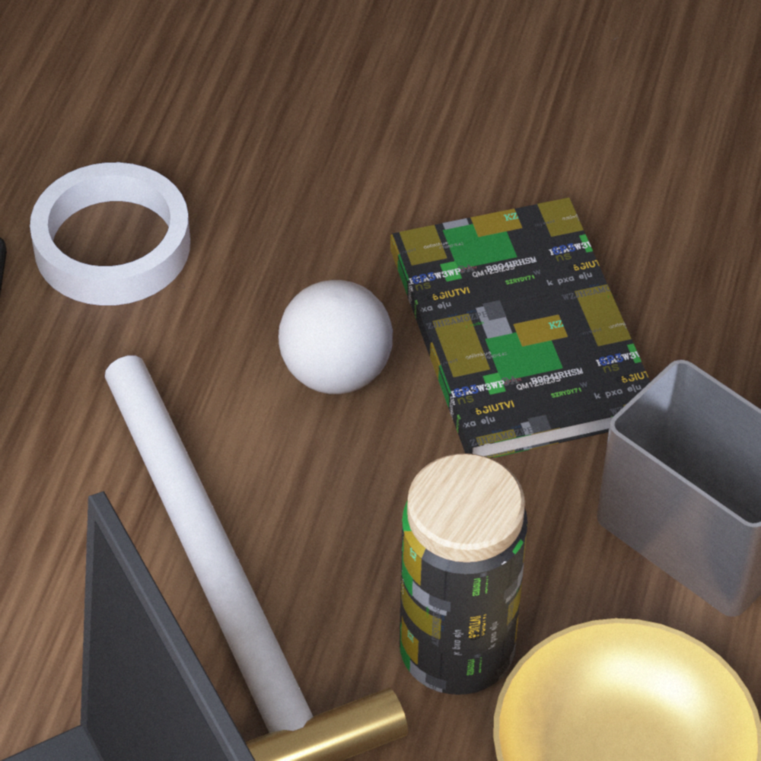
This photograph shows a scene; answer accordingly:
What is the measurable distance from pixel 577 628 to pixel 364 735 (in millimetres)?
129

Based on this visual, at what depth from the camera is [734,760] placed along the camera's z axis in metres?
1.189

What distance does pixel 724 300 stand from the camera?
1.405m

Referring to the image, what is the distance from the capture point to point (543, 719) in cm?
121.4

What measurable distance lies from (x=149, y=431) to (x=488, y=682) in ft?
0.815

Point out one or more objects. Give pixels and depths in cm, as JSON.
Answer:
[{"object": "bin", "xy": [673, 507], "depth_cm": 123.4}]

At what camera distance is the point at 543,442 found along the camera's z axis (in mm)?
1336

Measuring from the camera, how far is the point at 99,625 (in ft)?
3.646

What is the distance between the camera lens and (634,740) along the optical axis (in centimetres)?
121.2

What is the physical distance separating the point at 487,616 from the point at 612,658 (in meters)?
0.097

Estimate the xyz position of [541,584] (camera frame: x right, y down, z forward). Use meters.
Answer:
(0.090, 0.114, 1.277)

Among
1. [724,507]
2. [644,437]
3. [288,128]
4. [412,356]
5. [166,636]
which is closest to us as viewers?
[166,636]

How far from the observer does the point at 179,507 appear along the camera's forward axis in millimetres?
1279

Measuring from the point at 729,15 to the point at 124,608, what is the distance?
2.333ft

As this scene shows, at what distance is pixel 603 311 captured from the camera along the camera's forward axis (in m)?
1.378

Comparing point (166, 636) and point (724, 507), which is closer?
point (166, 636)

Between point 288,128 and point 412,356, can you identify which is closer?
point 412,356

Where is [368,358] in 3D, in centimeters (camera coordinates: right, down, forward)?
(-0.7, -1.3, 131.8)
